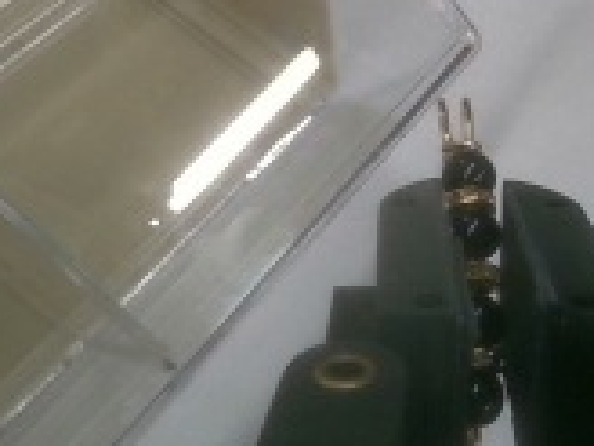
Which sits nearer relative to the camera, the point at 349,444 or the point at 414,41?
the point at 349,444

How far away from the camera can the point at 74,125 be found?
0.972ft

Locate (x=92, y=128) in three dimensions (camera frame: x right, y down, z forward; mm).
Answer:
(-73, -34, 296)

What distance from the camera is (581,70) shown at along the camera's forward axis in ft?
1.086

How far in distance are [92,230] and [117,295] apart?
0.083ft

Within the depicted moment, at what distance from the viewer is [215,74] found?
31.1cm

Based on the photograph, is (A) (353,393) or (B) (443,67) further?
(B) (443,67)

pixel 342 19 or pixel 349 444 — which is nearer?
pixel 349 444

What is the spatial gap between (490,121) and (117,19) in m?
0.153

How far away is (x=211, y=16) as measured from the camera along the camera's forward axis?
0.319 meters

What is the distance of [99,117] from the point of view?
298 millimetres

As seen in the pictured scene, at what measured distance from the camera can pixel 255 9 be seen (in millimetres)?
312

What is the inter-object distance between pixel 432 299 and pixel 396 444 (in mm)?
23

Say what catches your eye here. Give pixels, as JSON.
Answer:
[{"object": "slim beaded gold clip", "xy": [469, 175]}]

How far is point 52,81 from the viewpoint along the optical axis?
30.3 cm

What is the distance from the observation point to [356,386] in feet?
0.228

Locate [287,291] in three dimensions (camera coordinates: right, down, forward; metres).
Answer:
(-0.002, 0.024, 0.280)

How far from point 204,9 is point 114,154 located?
0.072m
